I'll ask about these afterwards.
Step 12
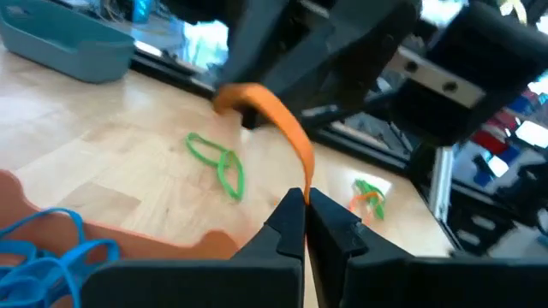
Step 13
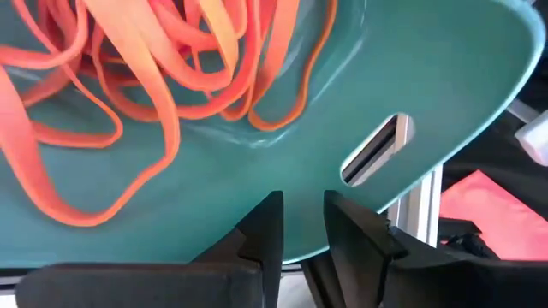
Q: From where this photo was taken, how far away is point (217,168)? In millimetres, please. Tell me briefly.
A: Estimated at 130 millimeters.
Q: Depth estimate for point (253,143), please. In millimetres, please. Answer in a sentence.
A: It's roughly 137 millimeters from the lens.
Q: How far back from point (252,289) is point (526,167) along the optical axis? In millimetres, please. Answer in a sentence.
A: Depth difference is 1379 millimeters.
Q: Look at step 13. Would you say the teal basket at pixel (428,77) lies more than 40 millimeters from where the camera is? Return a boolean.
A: True
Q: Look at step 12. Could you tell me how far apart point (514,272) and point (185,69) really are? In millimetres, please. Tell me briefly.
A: Around 553 millimeters.
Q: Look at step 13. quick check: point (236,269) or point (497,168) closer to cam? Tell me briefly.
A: Should be point (236,269).
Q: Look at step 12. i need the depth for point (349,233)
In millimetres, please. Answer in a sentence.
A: It's about 69 millimeters away.
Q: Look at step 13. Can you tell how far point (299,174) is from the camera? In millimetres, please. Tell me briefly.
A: Approximately 127 millimeters.
